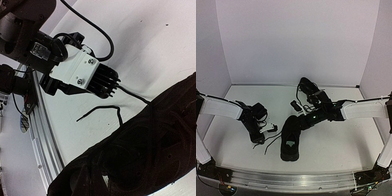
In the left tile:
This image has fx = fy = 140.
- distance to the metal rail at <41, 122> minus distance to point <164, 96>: 9 inches.
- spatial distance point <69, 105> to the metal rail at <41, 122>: 5 inches.
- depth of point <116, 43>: 11 inches.
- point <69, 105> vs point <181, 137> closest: Point <181, 137>.
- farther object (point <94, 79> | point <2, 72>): Point <2, 72>.
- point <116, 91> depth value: 10 inches.
